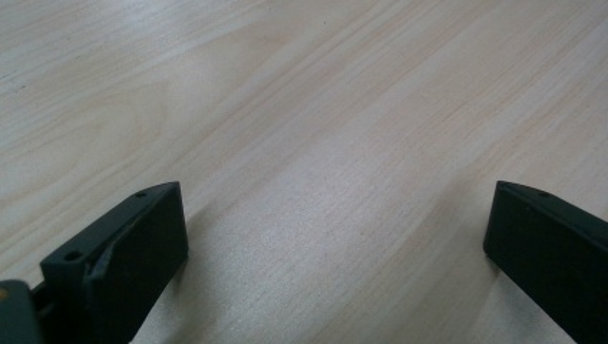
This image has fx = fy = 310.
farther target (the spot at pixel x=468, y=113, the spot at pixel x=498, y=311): spot at pixel x=468, y=113
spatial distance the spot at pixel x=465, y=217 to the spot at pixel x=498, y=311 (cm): 3.3
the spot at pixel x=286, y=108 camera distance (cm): 14.3
